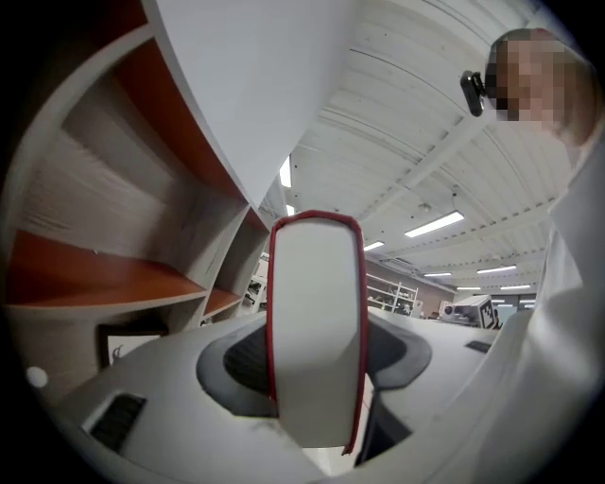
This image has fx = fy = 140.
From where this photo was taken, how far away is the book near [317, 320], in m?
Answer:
0.08
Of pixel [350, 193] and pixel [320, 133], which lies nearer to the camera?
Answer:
pixel [320, 133]
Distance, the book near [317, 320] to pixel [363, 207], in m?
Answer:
3.13
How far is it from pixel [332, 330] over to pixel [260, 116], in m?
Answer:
0.53
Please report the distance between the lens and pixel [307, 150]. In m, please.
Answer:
2.00
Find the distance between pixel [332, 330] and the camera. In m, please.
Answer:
0.07
